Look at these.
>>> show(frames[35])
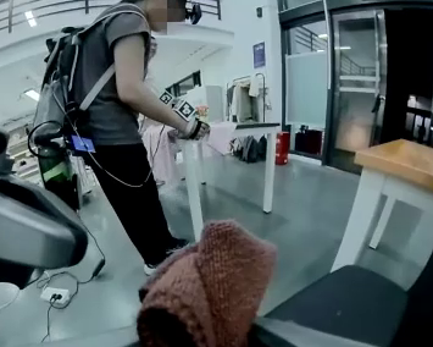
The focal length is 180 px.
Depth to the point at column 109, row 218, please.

172.6 cm

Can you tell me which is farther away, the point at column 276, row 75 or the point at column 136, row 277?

the point at column 276, row 75

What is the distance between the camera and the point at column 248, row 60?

321.3 cm

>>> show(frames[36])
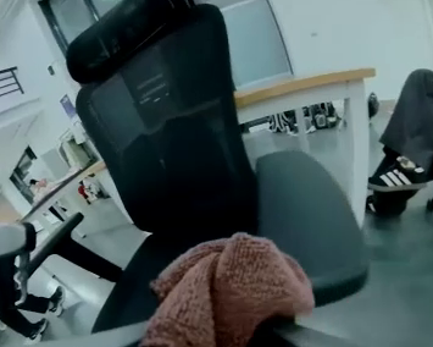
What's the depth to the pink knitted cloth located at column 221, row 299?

5.8 cm

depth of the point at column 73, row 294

111.8 cm

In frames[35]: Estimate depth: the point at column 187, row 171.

103.2 cm

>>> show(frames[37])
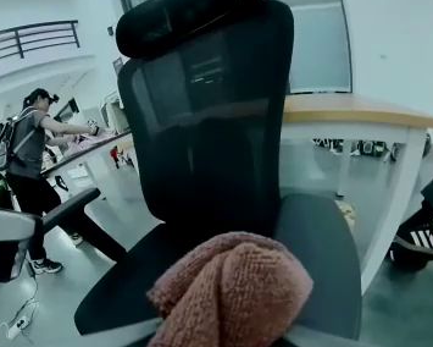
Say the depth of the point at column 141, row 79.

52.1 cm

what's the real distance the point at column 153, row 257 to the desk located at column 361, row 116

64.1 cm

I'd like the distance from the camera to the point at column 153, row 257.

49.5 cm

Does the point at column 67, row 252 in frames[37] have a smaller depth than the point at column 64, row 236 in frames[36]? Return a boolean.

false

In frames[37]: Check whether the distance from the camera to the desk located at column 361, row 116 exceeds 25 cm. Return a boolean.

true

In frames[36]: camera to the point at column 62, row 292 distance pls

118.9 cm

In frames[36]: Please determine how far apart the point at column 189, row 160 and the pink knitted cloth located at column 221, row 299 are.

44.5 cm

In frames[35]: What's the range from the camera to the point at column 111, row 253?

118.3 cm

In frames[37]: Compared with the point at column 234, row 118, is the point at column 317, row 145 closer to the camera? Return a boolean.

false

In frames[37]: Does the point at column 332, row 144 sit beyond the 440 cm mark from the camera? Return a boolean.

false

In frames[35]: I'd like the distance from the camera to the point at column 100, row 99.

66.9 cm

